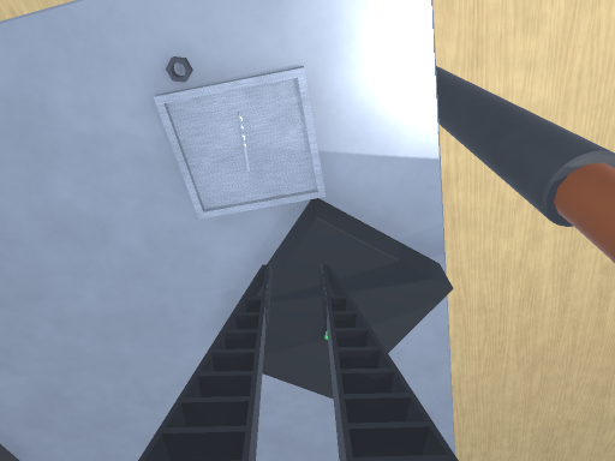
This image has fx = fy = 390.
- Depth reading at the nut at 172,71? No need to be exact.
- ~349 mm
- Along the camera's viewing axis, how much farther is the point at 48,324 than the box at 368,274? No need to be exact.
- ~85 mm
- How far is the point at 309,226 from me, looking through this camera? No need to be exact.
- ~392 mm
- Can you tell me whether the point at 433,79 or the point at 148,221 is closer to the camera?
- The point at 433,79
- dist the tray at 268,142 to the point at 266,163? No need to be exact.
- ~23 mm
